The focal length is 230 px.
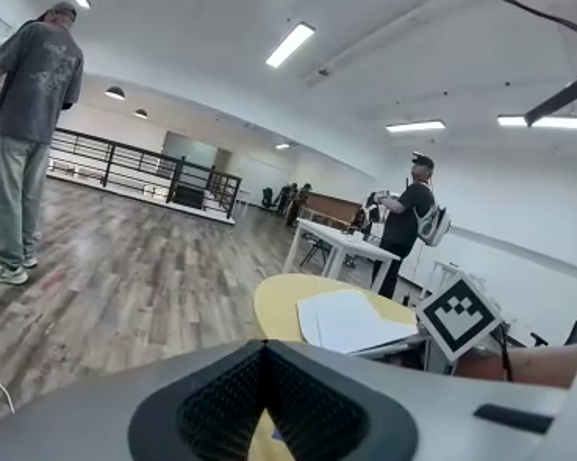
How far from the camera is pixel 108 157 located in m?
3.586

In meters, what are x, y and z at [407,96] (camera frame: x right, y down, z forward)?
(2.122, -2.330, 3.626)

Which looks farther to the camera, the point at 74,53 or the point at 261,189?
the point at 261,189

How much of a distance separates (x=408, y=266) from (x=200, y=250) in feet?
13.721

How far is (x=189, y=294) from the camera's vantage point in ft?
5.385

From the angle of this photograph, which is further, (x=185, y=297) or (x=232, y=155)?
(x=232, y=155)

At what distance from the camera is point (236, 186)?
4.557 meters

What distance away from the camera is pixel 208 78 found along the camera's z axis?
11.846 ft

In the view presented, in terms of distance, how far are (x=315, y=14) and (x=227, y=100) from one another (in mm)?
2096

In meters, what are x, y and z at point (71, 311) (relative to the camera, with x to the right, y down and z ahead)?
(-1.157, 0.449, 0.921)

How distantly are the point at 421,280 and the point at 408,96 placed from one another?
345.7 cm

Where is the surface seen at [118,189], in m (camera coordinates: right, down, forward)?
(-3.172, -0.774, 3.702)

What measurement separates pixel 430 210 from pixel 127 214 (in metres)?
3.636

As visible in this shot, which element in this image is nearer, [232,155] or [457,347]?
[457,347]

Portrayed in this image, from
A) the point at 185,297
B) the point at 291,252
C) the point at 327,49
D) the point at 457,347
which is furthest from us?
the point at 327,49

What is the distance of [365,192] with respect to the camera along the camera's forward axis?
19.196 feet

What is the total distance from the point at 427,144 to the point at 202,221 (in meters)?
5.001

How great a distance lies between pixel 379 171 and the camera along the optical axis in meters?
5.617

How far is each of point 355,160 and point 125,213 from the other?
4772mm

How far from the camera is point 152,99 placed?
4.136 metres

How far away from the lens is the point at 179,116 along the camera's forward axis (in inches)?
177.06

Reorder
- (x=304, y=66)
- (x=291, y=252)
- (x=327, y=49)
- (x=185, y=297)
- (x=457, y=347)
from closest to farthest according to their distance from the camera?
(x=457, y=347) < (x=185, y=297) < (x=291, y=252) < (x=327, y=49) < (x=304, y=66)

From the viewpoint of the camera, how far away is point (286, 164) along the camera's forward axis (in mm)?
5854
